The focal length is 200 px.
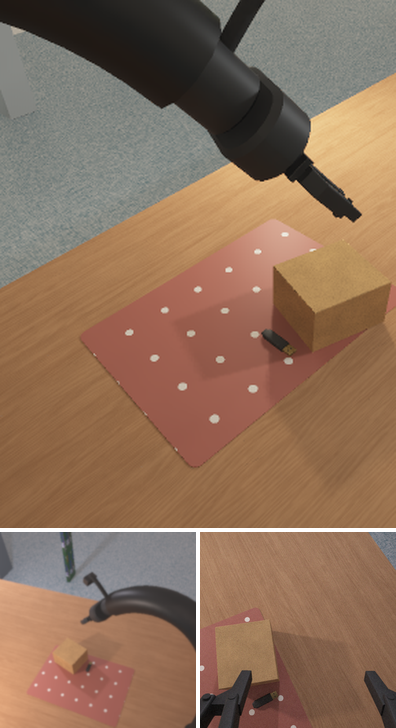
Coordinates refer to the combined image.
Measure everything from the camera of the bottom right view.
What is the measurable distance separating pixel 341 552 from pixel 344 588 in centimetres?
9.9

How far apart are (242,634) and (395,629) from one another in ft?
1.061

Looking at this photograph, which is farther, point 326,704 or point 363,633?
point 363,633

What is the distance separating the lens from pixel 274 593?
44.9cm

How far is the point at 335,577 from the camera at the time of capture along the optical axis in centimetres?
47.0

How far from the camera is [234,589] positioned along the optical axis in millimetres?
447

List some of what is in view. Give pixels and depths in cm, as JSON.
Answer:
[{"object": "box", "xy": [246, 653], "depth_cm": 33.7}, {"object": "USB stick", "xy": [265, 700], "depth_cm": 37.5}]

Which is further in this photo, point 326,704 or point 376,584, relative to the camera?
point 376,584

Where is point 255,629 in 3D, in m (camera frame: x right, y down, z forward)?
(-0.074, -0.001, 0.351)

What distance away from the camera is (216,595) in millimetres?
440

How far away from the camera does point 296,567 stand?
0.472 m

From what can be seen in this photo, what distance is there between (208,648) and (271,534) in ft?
1.014

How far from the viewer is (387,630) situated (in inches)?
17.22

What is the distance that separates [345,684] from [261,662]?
0.175 m

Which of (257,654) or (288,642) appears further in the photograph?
(288,642)

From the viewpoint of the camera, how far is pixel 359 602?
1.489ft

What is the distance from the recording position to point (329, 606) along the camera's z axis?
0.448 metres

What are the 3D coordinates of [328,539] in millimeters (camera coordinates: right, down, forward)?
(76, -225, 500)
